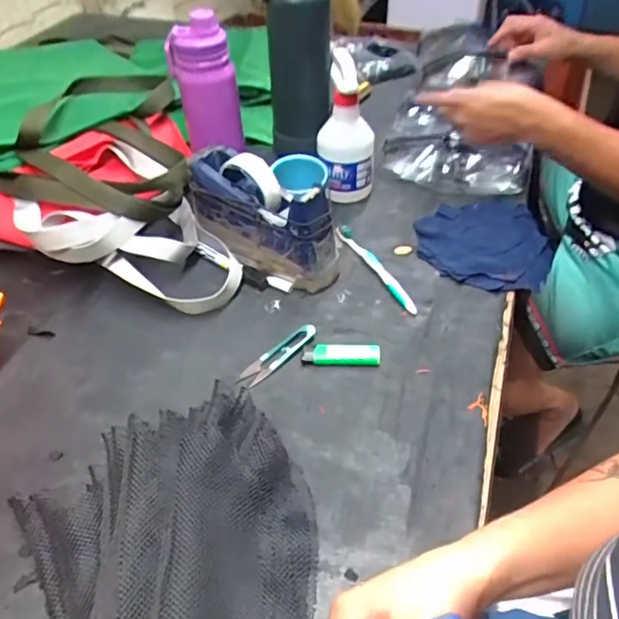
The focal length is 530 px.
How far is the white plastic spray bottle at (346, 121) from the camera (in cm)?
73.2
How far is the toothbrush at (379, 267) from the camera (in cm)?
65.6
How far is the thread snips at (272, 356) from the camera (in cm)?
56.5
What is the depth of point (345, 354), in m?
0.556
